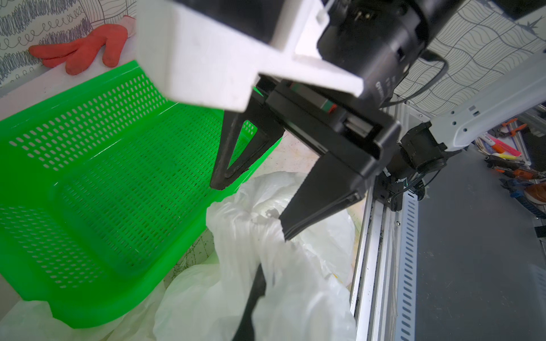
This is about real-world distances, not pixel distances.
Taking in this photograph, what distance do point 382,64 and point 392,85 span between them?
0.054 ft

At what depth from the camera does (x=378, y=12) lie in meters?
0.10

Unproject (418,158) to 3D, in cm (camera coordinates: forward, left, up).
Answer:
(37.6, -29.4, 1.2)

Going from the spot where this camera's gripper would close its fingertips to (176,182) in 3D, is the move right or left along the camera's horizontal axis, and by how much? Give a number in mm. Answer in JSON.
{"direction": "left", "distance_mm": 168}

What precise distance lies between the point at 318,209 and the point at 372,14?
0.10m

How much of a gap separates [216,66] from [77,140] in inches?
14.98

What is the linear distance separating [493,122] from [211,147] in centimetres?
47.4

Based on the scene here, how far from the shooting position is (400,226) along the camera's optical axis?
1.431ft

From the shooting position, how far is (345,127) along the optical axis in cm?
9.9

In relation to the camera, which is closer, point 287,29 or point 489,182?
point 287,29

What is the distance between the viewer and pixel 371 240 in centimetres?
40.4

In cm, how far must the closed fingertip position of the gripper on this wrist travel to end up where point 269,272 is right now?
1.2

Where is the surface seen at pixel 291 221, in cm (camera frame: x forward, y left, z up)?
(10.8, -1.3, -2.9)

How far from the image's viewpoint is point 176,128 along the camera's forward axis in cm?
39.0

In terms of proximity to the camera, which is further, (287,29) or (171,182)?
(171,182)

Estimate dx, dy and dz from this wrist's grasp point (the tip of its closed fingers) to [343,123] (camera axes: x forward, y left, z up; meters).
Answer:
(0.002, -0.038, 0.071)

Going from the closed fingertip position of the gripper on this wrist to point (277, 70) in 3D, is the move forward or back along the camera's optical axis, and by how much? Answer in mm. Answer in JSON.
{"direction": "back", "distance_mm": 36}

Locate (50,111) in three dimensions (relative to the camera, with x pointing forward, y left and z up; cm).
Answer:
(25.5, 29.2, 6.8)

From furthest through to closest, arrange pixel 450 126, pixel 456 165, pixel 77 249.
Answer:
pixel 456 165 → pixel 450 126 → pixel 77 249

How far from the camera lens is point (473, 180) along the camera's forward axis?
0.57 m

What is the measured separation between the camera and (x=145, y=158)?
0.35 meters

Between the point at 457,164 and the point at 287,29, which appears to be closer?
the point at 287,29

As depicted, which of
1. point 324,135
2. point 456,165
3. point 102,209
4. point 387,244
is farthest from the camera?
point 456,165

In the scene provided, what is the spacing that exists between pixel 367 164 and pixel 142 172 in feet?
1.21

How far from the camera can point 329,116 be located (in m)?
0.10

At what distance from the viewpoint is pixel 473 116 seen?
0.998 feet

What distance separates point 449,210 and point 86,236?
2.498 feet
